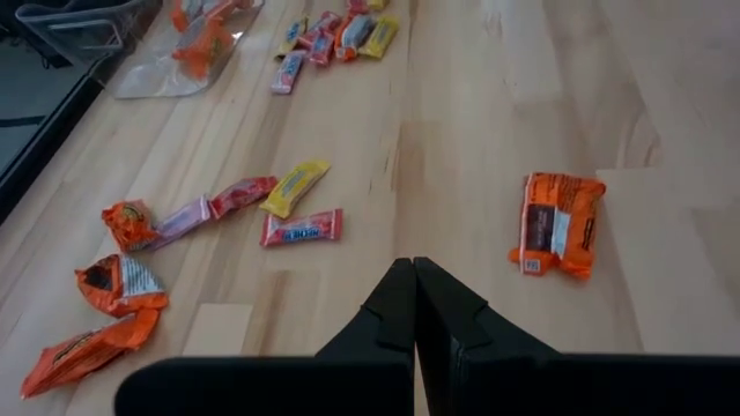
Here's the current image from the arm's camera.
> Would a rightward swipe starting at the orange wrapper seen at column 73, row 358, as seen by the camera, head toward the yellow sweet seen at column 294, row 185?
yes
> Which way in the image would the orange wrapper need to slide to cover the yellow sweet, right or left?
right
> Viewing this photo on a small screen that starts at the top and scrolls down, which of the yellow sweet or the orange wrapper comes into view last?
the orange wrapper
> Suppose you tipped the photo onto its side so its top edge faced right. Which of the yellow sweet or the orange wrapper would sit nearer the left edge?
the orange wrapper
